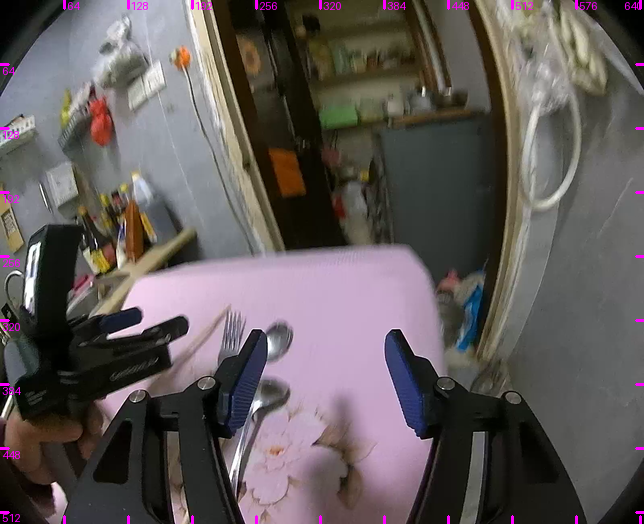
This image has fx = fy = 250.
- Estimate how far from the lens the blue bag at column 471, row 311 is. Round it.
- About 0.85 m
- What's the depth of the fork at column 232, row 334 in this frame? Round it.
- About 0.27 m
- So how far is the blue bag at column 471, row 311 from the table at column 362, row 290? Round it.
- About 0.81 m
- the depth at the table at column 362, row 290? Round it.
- About 0.27 m
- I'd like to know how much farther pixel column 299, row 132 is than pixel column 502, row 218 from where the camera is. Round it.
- About 0.67 m
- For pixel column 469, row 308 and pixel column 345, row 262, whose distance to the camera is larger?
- Pixel column 469, row 308
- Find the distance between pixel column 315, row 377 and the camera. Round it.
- About 0.20 m
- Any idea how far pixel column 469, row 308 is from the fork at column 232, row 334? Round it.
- About 0.91 m
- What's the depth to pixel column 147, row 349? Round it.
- About 0.12 m
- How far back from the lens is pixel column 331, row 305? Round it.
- About 0.27 m
